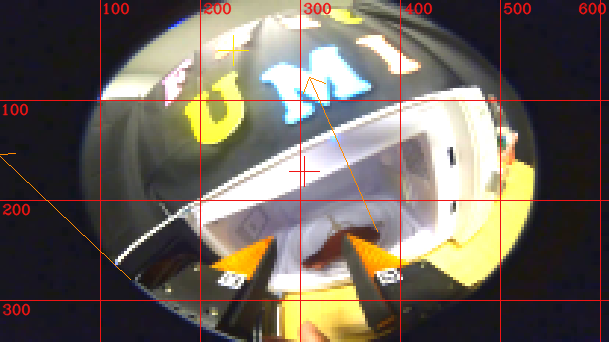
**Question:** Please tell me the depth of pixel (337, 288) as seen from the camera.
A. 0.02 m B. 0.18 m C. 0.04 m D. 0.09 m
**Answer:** B.

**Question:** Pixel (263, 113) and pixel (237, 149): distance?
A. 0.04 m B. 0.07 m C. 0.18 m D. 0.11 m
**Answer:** C.

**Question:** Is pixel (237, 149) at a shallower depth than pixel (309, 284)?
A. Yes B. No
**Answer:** B.

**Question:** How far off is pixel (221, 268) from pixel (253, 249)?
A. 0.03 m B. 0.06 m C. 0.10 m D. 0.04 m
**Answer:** D.

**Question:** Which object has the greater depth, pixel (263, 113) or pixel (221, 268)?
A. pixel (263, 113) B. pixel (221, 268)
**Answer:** A.

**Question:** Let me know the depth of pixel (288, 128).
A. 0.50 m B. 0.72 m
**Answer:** A.

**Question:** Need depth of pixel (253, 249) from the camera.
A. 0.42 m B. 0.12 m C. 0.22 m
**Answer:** B.

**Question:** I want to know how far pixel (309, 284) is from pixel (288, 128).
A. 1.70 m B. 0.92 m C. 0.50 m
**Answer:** C.

